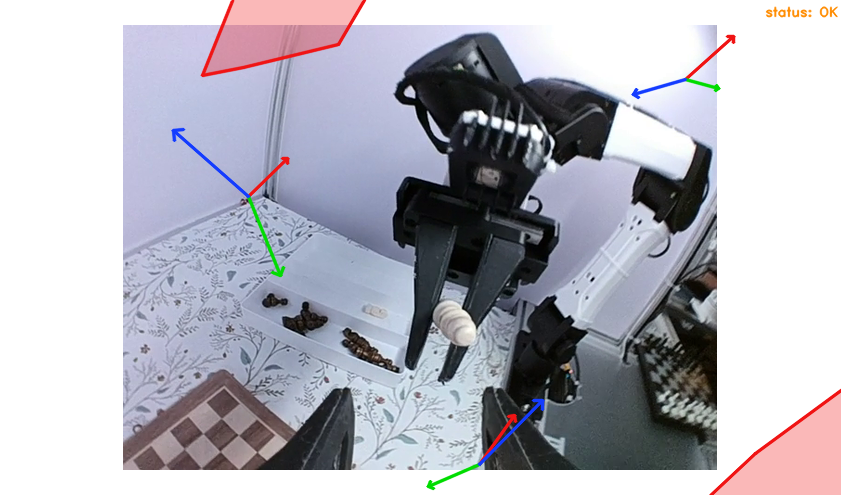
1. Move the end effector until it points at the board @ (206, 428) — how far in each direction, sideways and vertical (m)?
0.236 m to the left and 0.211 m down, roughly.
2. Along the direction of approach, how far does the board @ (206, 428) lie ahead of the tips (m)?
Roughly 0.080 m ahead of the tips.
